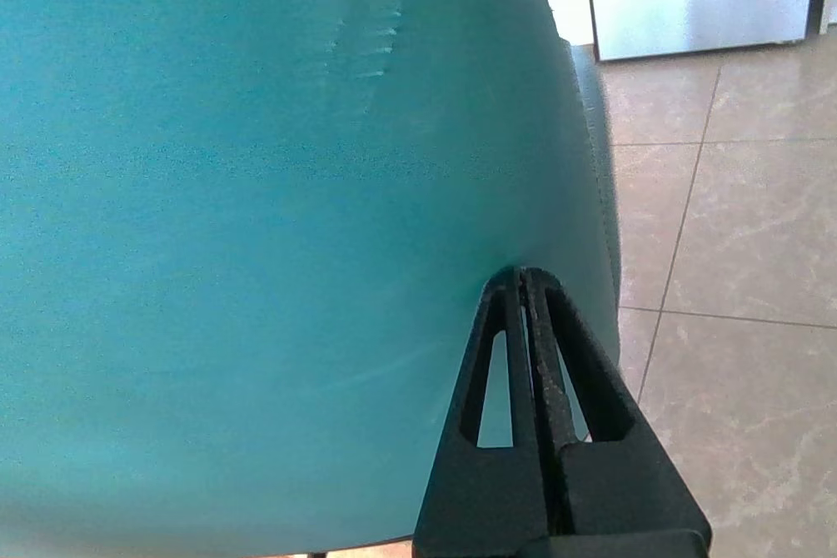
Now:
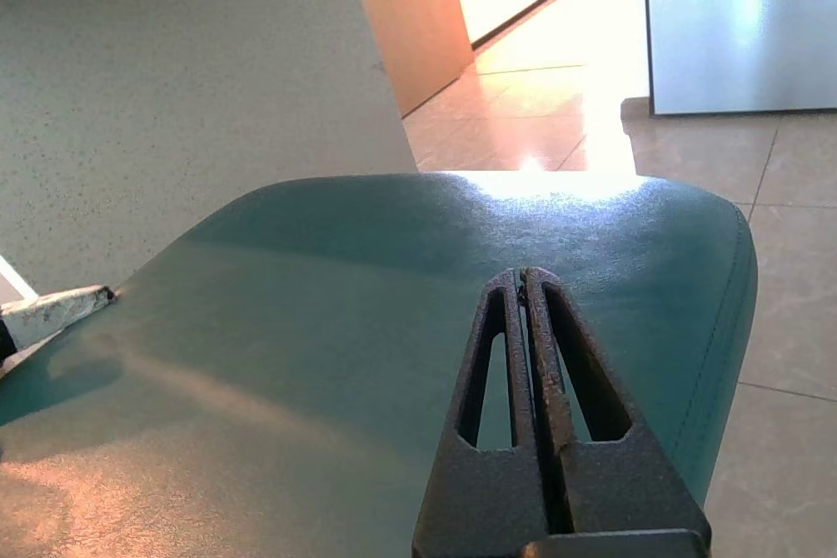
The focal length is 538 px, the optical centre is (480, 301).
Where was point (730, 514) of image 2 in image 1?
[697, 437]
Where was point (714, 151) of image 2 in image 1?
[660, 93]
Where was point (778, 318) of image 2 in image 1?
[730, 250]
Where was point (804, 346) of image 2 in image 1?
[757, 275]
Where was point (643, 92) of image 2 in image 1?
[588, 38]
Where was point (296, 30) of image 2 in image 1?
out of view
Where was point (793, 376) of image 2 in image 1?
[747, 304]
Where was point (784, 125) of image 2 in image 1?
[726, 63]
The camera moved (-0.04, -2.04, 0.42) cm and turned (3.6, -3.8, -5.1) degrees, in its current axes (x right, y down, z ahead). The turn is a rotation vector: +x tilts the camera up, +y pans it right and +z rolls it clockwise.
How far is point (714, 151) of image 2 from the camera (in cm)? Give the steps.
Match in image 1: (660, 93)
Lens distortion: small
With the camera's turn undone = (660, 93) rotated by (-3.6, 3.8, 5.1) degrees = (713, 144)
Shift in y = 144 - 151 = -7 px, too small to triangulate
Depth by eye ≈ 159.7 cm
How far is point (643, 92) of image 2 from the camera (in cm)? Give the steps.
Match in image 1: (588, 38)
Lens distortion: small
With the camera's turn undone = (588, 38) rotated by (-3.6, 3.8, 5.1) degrees = (643, 87)
Shift in y = 87 - 92 = -5 px, too small to triangulate
Depth by eye ≈ 192.1 cm
